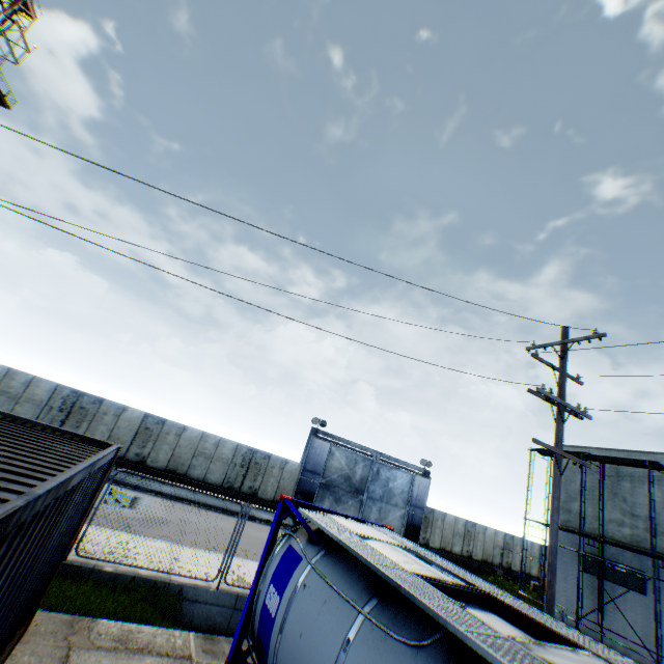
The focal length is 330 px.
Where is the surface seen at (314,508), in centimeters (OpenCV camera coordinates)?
(-38, 392, 736)

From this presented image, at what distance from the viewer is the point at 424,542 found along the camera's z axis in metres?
27.2

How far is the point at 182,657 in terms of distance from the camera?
605 centimetres

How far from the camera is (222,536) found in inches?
564

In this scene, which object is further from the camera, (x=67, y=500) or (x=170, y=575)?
(x=170, y=575)

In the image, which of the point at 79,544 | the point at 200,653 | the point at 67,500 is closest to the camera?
the point at 67,500

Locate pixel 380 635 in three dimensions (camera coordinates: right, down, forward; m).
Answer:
(0.53, 3.36, 3.68)

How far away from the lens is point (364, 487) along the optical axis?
84.6 feet

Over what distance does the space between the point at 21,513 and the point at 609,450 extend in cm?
2710

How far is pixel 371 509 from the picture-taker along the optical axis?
25609 mm

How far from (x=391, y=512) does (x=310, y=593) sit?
79.5ft

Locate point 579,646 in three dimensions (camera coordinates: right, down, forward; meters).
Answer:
(2.71, 3.45, 3.63)

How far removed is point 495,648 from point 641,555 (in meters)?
22.8

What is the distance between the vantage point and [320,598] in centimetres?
475

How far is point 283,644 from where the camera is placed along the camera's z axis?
192 inches

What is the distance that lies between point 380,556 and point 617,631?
72.9 ft

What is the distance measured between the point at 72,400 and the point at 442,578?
22.3 meters

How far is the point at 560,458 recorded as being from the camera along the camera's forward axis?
352 inches

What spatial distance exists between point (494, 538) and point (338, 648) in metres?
33.7

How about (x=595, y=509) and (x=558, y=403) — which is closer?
(x=558, y=403)

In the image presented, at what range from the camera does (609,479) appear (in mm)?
19797

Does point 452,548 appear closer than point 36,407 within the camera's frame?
No

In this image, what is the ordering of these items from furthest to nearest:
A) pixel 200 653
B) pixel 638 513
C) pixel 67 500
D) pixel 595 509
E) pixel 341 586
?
1. pixel 595 509
2. pixel 638 513
3. pixel 200 653
4. pixel 341 586
5. pixel 67 500
